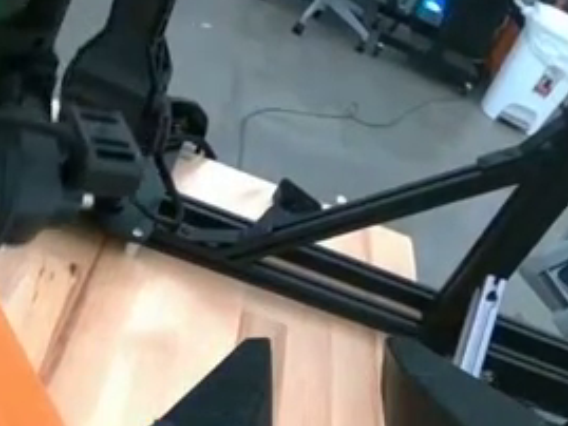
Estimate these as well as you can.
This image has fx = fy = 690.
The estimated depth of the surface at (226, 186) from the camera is 773 mm.
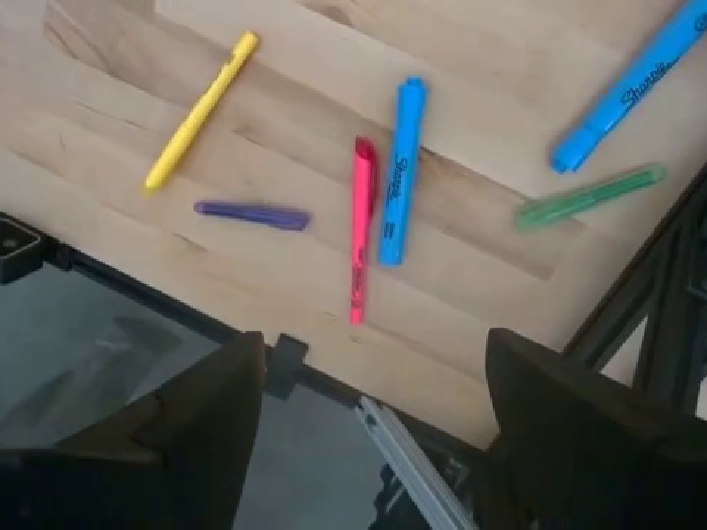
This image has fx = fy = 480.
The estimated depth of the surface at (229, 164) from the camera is 342 mm.
